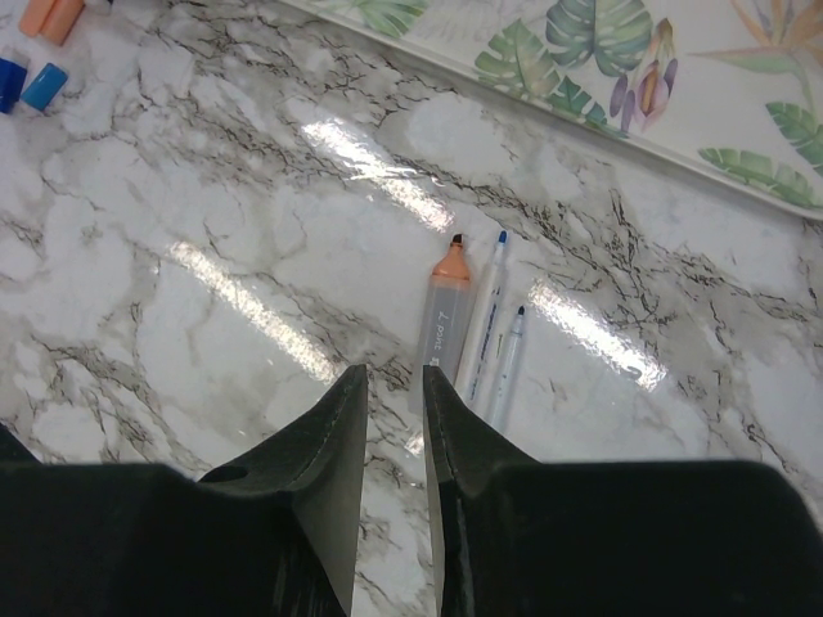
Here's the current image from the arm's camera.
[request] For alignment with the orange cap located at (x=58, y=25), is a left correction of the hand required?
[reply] yes
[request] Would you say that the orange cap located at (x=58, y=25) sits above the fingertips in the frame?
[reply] Yes.
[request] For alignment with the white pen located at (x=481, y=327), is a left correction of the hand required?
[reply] no
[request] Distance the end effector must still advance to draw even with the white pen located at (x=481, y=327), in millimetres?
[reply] 90 millimetres forward.
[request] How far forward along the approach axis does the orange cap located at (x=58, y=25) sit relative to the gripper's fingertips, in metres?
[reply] 0.270 metres ahead.
